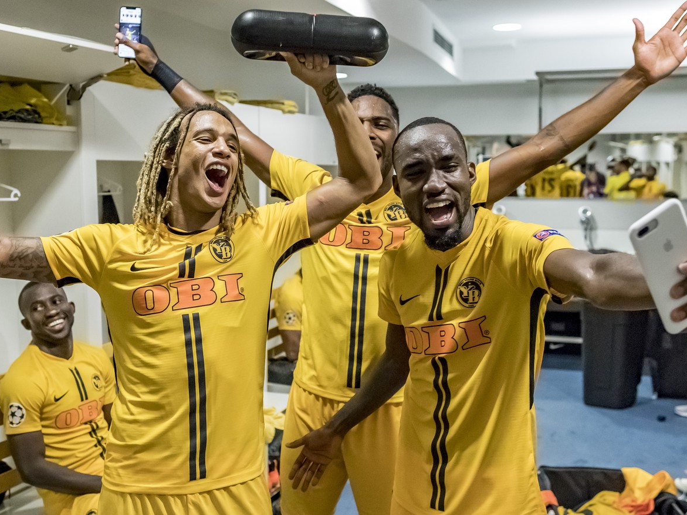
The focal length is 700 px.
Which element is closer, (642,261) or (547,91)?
(642,261)

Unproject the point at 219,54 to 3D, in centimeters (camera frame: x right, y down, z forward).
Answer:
(-80, -129, 441)

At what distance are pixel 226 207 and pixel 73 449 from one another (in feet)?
5.46

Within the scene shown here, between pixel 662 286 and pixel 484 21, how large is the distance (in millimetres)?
4913

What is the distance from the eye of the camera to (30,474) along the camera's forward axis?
2686mm

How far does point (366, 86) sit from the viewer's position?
224 cm

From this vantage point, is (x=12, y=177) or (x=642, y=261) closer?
(x=642, y=261)

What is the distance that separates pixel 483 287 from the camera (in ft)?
5.12

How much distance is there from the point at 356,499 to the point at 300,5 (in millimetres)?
2467

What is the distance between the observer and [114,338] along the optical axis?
1.61 m

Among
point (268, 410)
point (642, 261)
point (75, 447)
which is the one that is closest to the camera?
point (642, 261)

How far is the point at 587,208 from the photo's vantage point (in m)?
6.69

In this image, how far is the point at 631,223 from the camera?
264 inches

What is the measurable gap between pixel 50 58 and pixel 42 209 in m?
0.80

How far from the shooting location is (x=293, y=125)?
4668mm

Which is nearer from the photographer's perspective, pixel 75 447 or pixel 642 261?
pixel 642 261

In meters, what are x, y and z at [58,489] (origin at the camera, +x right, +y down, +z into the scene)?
(-1.13, 0.92, 2.71)

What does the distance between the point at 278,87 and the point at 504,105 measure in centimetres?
256

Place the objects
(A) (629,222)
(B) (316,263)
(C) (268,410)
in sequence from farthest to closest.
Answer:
(A) (629,222), (C) (268,410), (B) (316,263)

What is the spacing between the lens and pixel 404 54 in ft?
16.2

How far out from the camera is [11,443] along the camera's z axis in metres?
2.70

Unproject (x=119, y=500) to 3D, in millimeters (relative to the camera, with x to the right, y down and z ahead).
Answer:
(-507, 550, 1553)

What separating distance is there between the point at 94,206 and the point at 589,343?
384 cm
